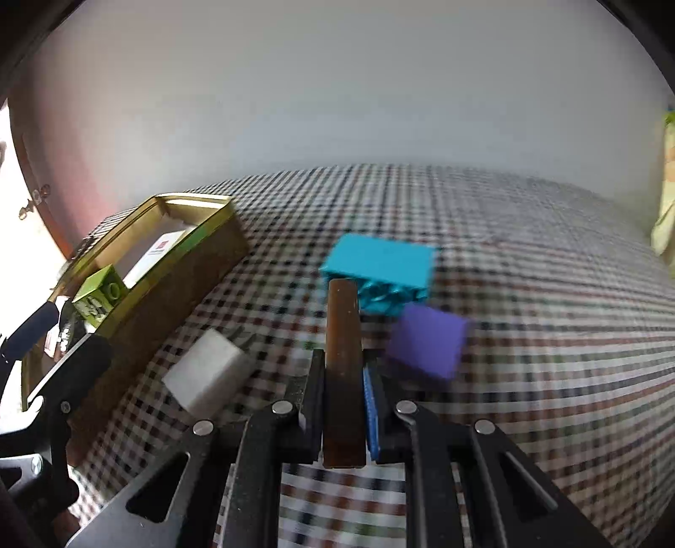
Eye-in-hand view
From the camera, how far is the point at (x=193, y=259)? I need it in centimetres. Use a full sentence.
From the viewpoint of this photo, the point at (x=193, y=259) is 16.4 centimetres away.
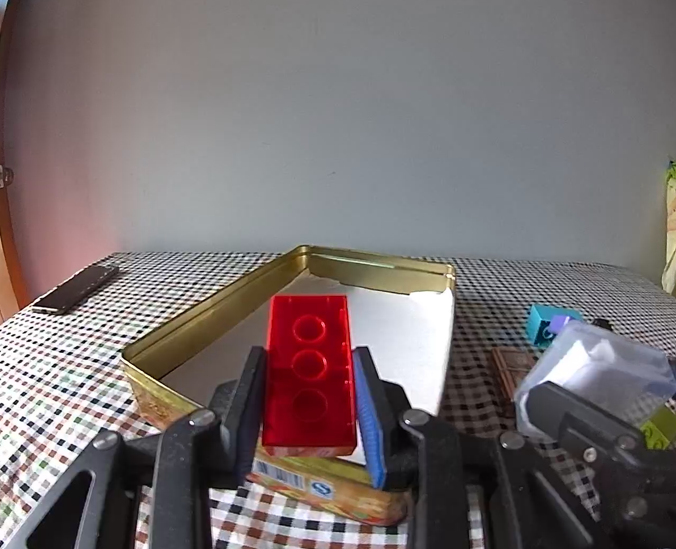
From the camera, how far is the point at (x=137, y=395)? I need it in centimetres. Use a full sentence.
From the viewpoint of this photo, the point at (x=137, y=395) is 15.6 centimetres away.
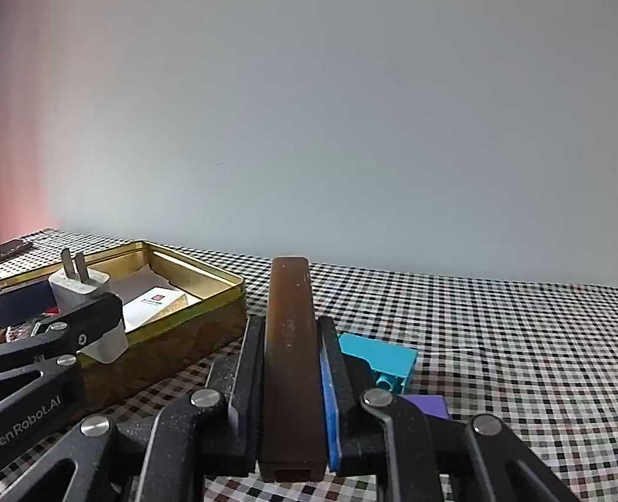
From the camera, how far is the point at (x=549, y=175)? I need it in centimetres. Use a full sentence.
From the viewpoint of this photo, the point at (x=549, y=175) is 37.5 centimetres away.
